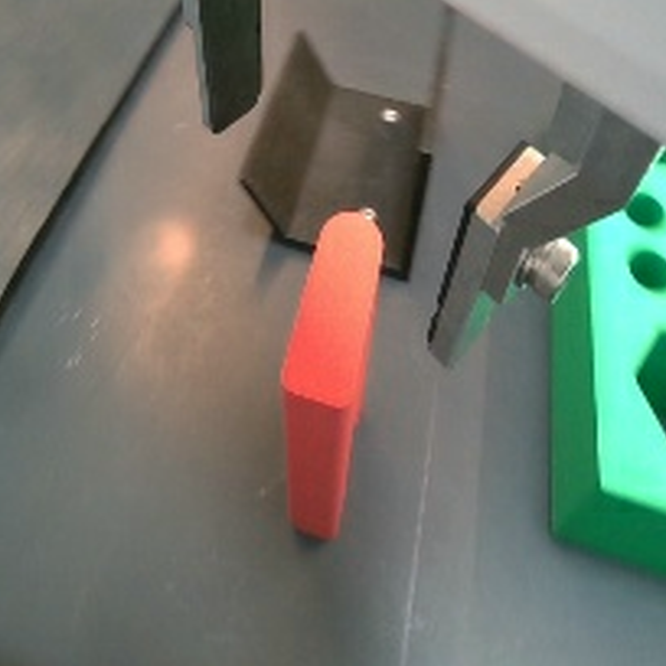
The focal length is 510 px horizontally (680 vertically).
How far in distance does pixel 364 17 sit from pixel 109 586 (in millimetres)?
374

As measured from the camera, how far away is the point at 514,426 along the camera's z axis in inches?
10.85

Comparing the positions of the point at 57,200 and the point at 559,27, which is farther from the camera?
the point at 57,200

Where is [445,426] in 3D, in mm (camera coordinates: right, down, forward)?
(58, 36, 274)

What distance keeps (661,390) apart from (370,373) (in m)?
0.147

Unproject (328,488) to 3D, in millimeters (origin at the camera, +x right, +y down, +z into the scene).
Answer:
(-2, 46, 205)

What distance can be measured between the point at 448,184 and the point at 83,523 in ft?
0.881

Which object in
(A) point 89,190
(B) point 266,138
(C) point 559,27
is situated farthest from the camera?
(A) point 89,190

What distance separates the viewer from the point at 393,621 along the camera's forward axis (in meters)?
0.232

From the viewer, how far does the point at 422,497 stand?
25.7 cm

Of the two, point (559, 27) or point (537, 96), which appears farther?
point (537, 96)

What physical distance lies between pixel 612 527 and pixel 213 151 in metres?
0.286

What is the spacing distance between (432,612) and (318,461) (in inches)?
3.45

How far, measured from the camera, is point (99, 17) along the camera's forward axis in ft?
1.167

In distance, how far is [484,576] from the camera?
0.243m

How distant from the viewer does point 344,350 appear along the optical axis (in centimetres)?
17.0

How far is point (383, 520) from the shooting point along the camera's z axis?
0.251m

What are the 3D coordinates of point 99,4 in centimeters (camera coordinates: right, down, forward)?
(-17.2, -18.2, 35.7)

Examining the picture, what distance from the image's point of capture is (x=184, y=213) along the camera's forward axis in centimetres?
32.8

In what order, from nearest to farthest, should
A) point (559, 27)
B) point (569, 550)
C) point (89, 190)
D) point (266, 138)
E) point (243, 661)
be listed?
point (559, 27), point (243, 661), point (569, 550), point (266, 138), point (89, 190)

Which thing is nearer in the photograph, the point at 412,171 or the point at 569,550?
the point at 569,550

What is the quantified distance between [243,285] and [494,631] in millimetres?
188

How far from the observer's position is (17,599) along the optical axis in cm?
22.5
